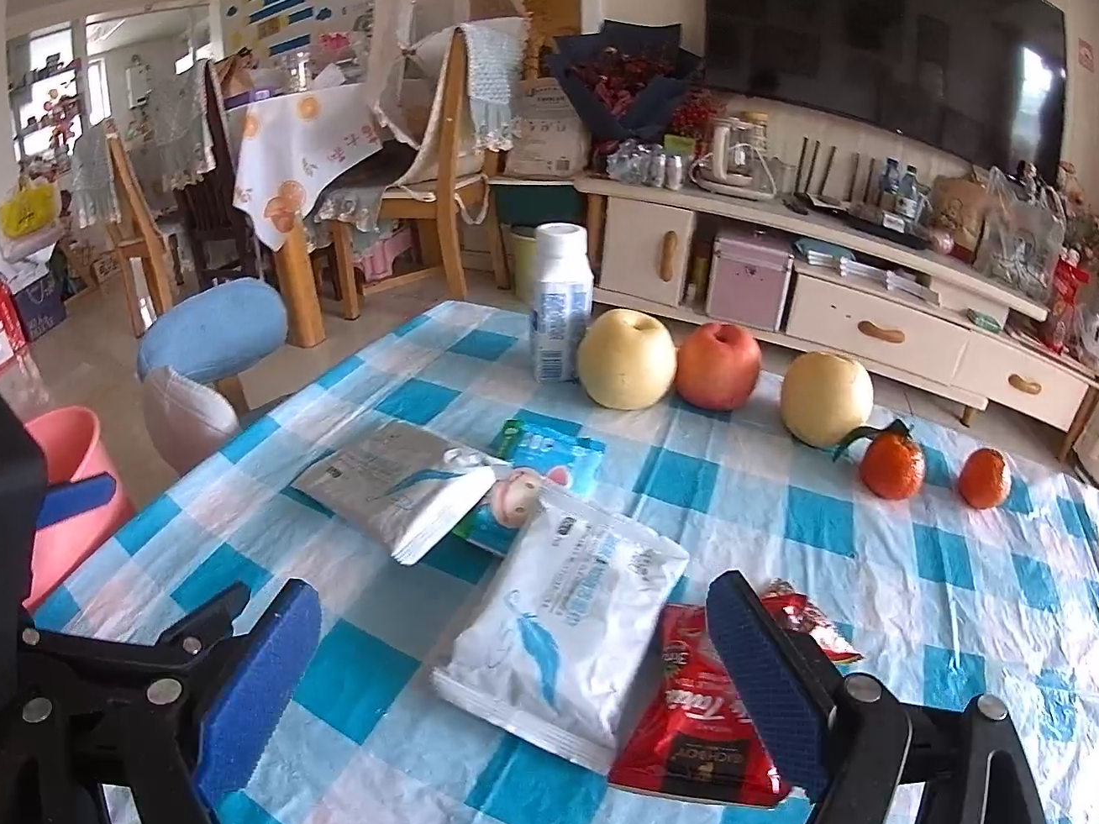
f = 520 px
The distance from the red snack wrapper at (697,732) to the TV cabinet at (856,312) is 135 cm.
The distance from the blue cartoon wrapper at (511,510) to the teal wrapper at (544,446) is 6 cm.
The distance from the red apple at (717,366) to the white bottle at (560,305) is 14 cm.
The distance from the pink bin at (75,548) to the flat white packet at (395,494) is 27 cm.
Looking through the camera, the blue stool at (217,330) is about 66 cm away.
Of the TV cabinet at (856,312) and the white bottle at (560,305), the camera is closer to the white bottle.
